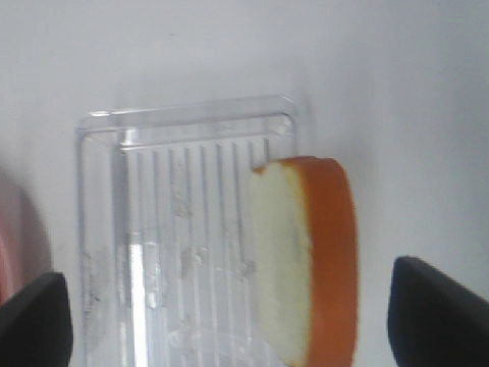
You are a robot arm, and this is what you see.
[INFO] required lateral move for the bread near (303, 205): right
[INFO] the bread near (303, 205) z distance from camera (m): 0.218
